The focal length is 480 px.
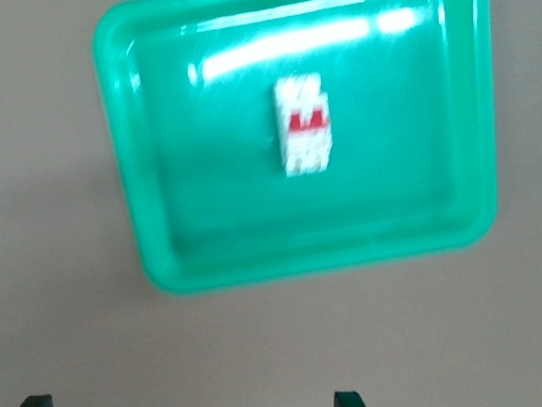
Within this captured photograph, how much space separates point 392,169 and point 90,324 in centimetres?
34.6

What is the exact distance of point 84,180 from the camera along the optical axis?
1.476 ft

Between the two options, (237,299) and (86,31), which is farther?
(237,299)

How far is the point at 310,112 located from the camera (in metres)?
0.396

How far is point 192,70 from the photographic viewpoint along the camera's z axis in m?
0.437

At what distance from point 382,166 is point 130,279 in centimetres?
27.5

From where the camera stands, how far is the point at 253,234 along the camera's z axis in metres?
0.475

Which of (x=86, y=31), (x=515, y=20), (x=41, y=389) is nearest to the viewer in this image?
(x=86, y=31)

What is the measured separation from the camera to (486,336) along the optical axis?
518 mm

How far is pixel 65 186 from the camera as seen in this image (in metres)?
0.449

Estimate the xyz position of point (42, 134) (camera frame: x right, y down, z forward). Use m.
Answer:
(-0.218, -0.066, 0.438)

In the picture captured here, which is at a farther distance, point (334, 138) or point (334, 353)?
point (334, 353)

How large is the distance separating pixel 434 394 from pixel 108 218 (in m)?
0.398

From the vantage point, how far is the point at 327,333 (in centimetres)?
50.4

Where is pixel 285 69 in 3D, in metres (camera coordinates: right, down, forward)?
(0.012, -0.122, 0.444)

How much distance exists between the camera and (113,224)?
46.1 centimetres

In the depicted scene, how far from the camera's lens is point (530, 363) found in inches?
20.82

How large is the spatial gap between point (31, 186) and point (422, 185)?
38.1 centimetres

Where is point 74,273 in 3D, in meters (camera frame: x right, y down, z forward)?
(-0.202, 0.072, 0.468)

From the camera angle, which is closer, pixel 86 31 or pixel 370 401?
pixel 86 31

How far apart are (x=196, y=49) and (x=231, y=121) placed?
71 millimetres

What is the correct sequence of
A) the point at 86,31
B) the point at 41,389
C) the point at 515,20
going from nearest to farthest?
the point at 86,31 → the point at 515,20 → the point at 41,389

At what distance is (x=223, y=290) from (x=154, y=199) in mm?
118
